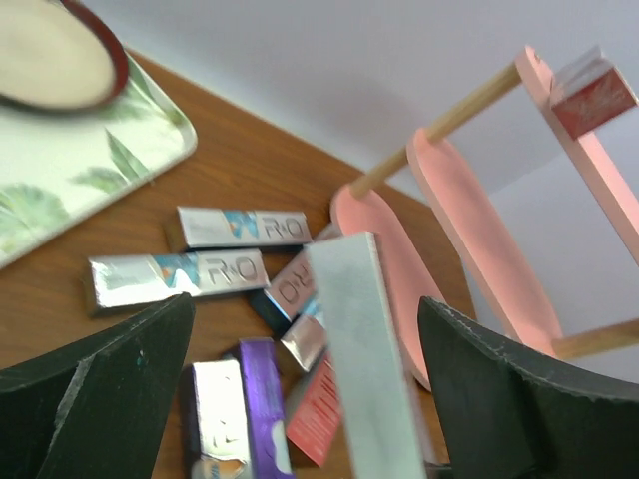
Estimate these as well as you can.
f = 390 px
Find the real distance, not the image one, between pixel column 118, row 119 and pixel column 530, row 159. 83.0 centimeters
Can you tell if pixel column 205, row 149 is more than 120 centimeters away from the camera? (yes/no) no
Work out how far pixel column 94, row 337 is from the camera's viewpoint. 9.9 centimeters
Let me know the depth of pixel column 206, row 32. 56.6 centimeters
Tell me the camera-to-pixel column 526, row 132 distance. 80.6 centimeters
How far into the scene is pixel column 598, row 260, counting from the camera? 76.3 centimeters
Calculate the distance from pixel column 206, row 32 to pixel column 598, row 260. 81.9 centimeters
